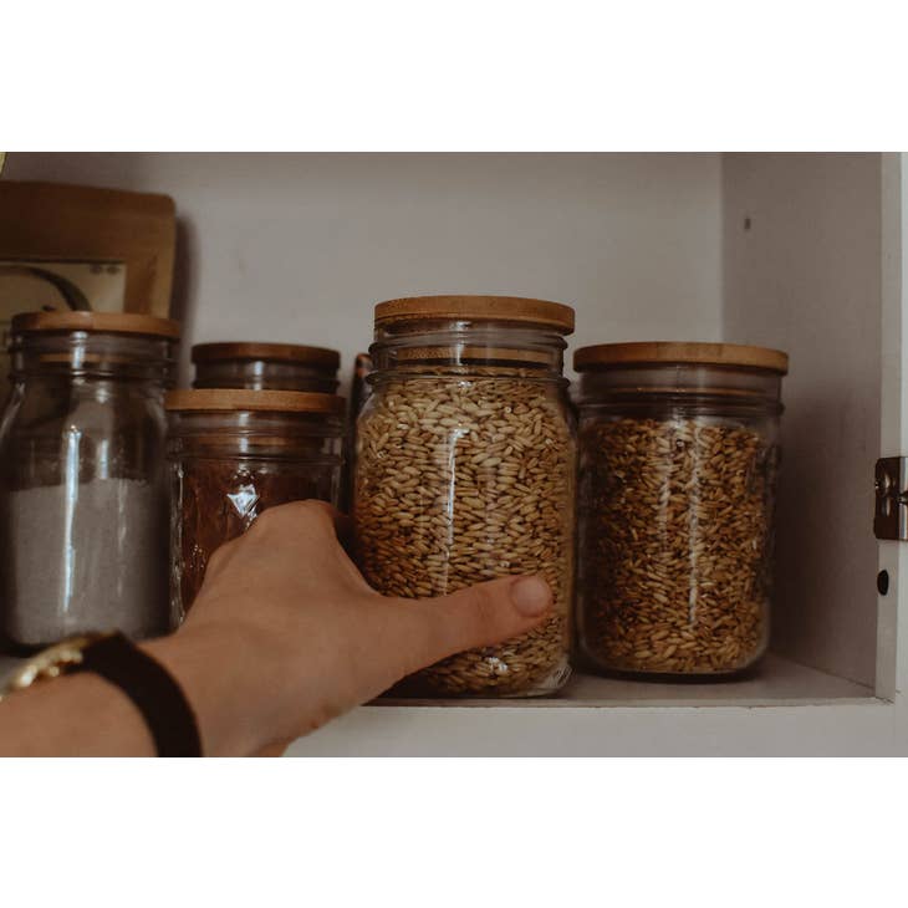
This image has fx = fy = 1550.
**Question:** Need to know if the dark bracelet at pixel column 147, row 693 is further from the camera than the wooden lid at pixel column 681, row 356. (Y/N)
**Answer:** N

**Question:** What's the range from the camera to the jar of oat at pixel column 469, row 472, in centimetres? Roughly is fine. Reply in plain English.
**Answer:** The jar of oat at pixel column 469, row 472 has a depth from the camera of 64 cm.

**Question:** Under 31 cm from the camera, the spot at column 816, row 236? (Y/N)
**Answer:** N

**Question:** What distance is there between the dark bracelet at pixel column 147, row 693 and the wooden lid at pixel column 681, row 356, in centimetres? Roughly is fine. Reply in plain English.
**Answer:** From the dark bracelet at pixel column 147, row 693 to the wooden lid at pixel column 681, row 356 it is 30 cm.

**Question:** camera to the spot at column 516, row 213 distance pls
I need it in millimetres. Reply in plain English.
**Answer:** Relative to the camera, the spot at column 516, row 213 sits at a depth of 893 mm.

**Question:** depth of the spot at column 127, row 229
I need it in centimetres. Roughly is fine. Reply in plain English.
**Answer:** The camera sees the spot at column 127, row 229 at a depth of 85 cm.

